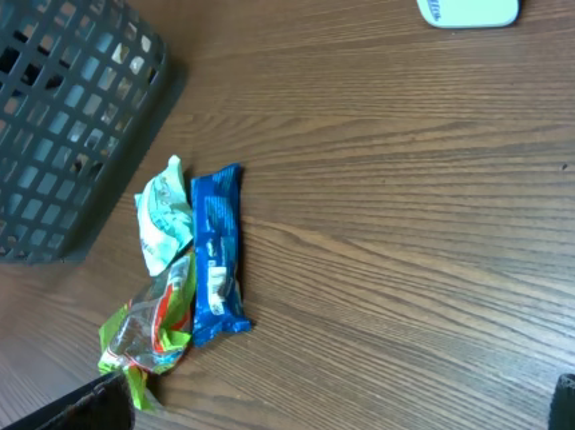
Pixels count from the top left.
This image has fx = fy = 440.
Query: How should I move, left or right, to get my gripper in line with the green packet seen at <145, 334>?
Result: left
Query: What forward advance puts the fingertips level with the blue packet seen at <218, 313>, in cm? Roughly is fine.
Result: roughly 26 centimetres
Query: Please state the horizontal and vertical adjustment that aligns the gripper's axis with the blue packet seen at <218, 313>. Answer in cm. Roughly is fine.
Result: left by 11 centimetres; down by 16 centimetres
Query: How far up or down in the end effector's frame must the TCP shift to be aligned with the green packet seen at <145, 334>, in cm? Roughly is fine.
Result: down by 19 centimetres
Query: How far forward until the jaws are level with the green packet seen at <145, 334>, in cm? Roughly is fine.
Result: roughly 27 centimetres
